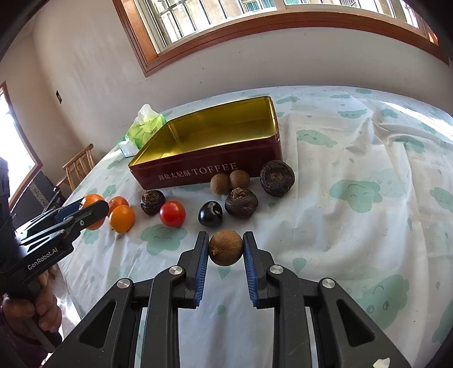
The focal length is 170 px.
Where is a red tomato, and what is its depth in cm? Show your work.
Location: (173, 214)
Edges: (159, 214), (186, 214)
Size in the image = 186 − 159 = 27 px
True size ≈ 3.1 cm
Depth = focal length × true size ÷ size in the image = 170 × 3.1 ÷ 27 = 19.5 cm
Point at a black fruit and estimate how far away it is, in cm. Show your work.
Location: (210, 214)
Edges: (210, 201), (210, 227)
Size in the image = 227 − 201 = 26 px
True size ≈ 2.7 cm
Depth = focal length × true size ÷ size in the image = 170 × 2.7 ÷ 26 = 17.7 cm
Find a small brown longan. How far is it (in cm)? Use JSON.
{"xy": [226, 248], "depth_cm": 10.6}
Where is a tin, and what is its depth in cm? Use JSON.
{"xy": [209, 170], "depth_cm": 22.3}
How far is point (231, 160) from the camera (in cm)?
20.7
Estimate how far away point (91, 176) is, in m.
0.472
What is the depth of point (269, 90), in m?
0.479
